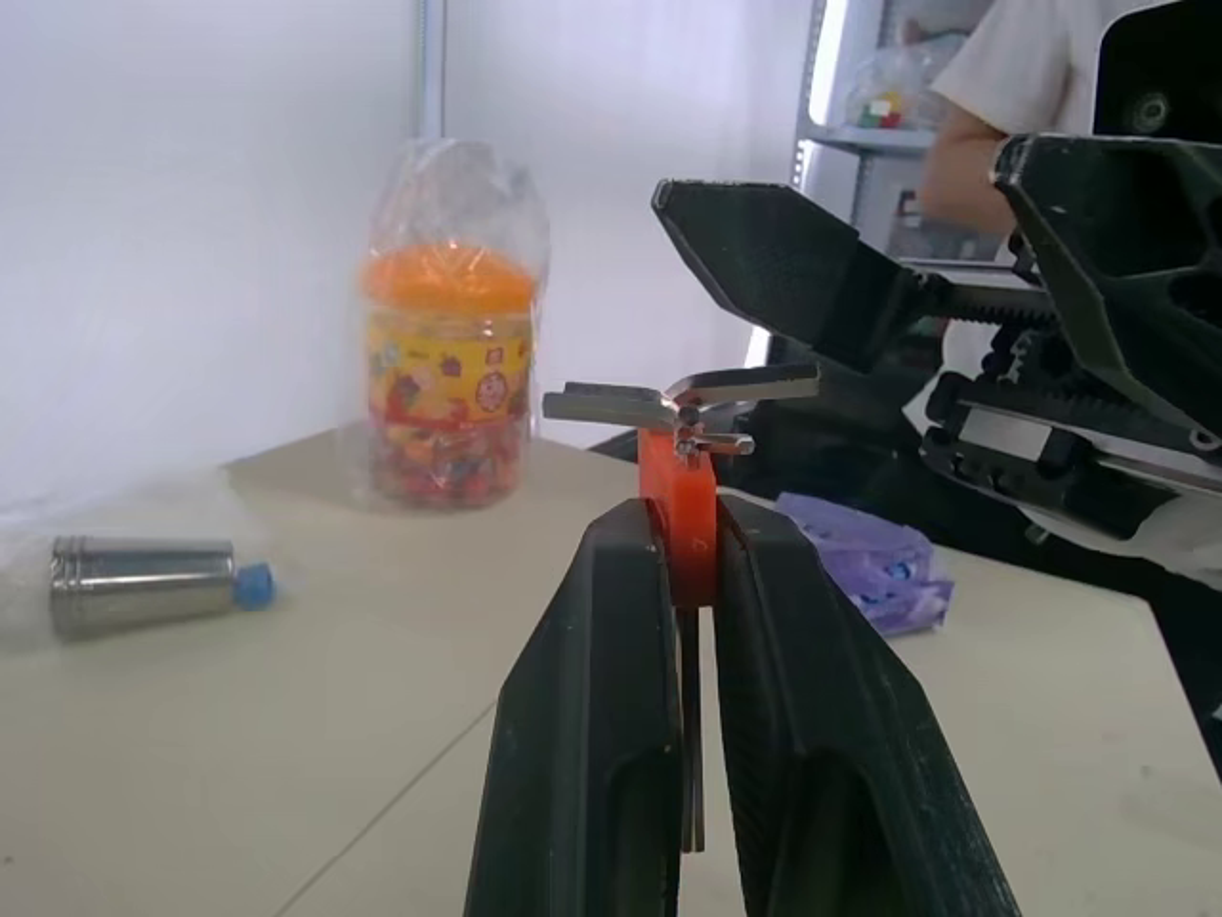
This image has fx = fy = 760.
Query: How far away does the metal cylinder at <111, 583> sit from the point where this was shot?
Result: 0.417 m
Query: need width of the metal cylinder at <111, 583>
Result: 0.050 m
